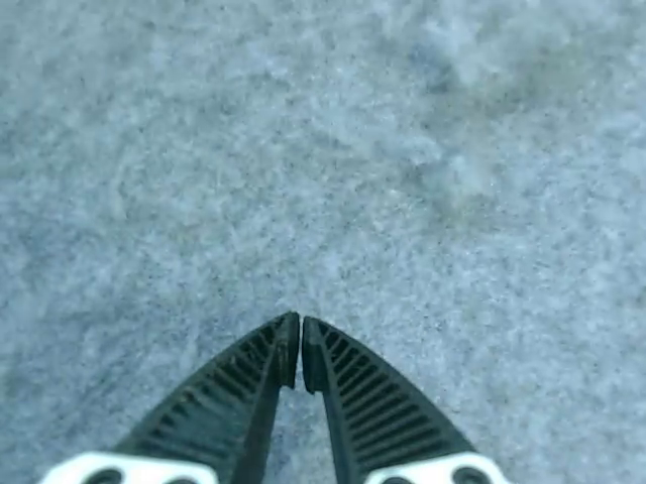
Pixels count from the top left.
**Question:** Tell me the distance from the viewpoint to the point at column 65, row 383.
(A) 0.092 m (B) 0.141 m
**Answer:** B

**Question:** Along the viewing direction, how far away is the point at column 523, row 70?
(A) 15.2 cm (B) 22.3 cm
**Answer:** A

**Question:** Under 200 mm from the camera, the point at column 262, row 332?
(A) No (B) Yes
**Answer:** B

